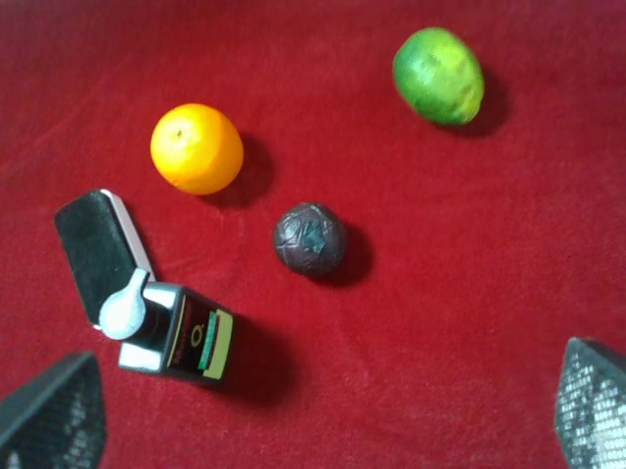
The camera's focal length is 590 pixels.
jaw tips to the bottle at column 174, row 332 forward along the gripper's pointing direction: 10.0 inches
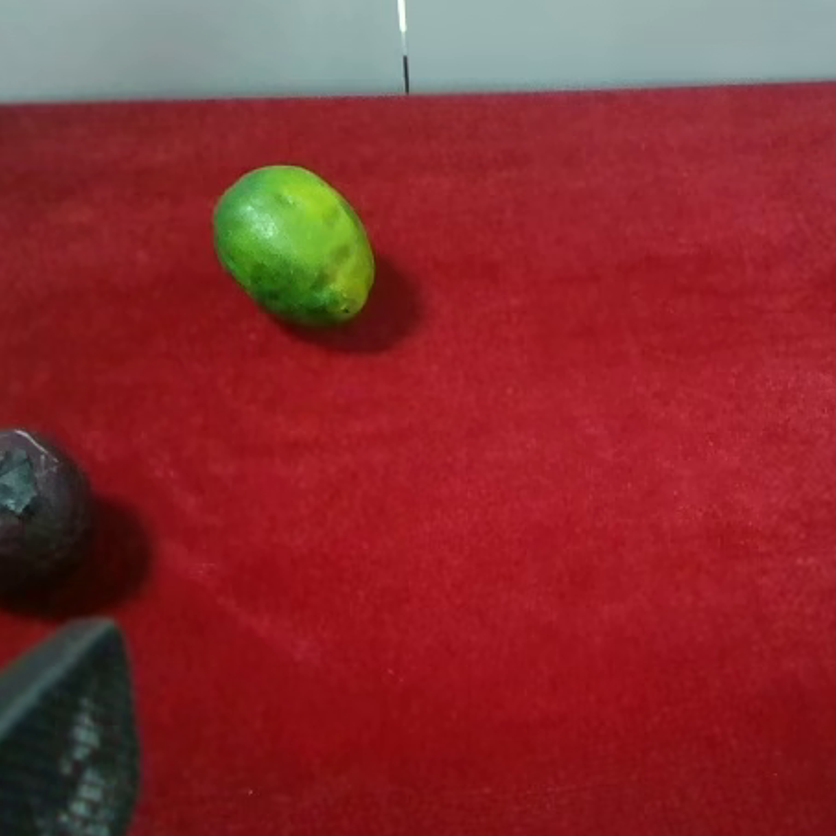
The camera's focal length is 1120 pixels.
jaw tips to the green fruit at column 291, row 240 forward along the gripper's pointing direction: 15.0 inches
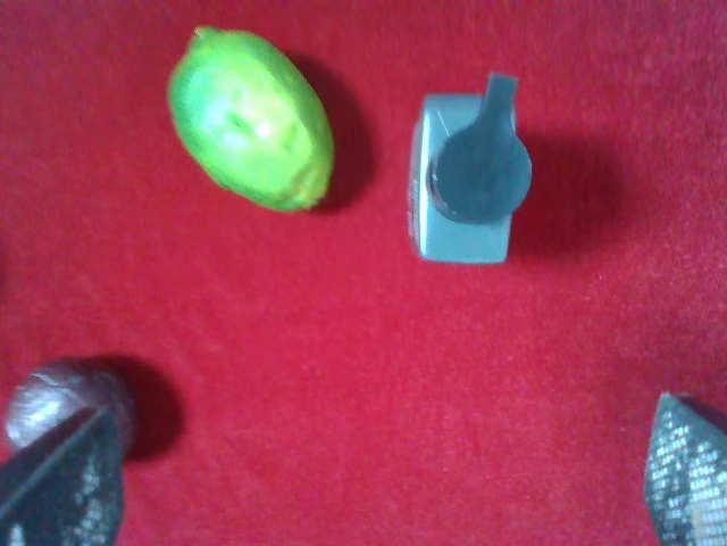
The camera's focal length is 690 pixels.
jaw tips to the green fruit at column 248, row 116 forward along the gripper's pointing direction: 8.0 inches
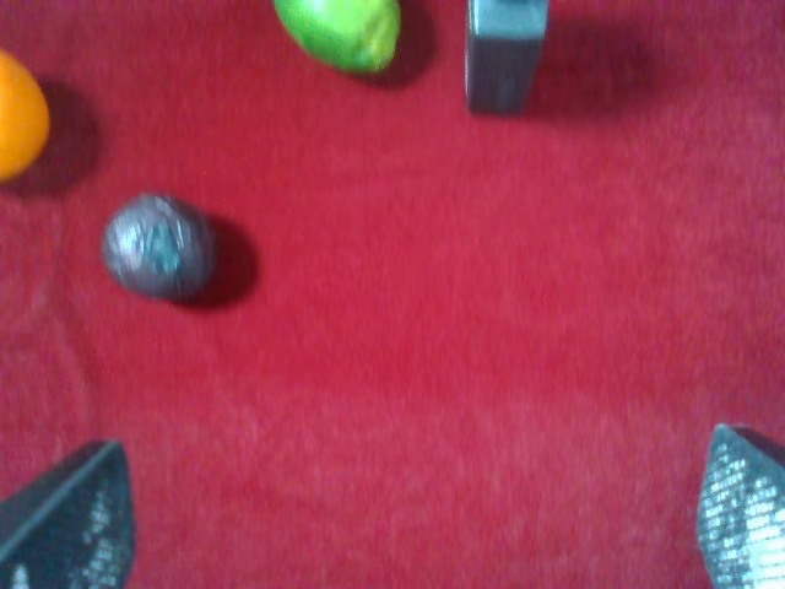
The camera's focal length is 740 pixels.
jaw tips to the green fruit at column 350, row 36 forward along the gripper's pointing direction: 12.9 inches
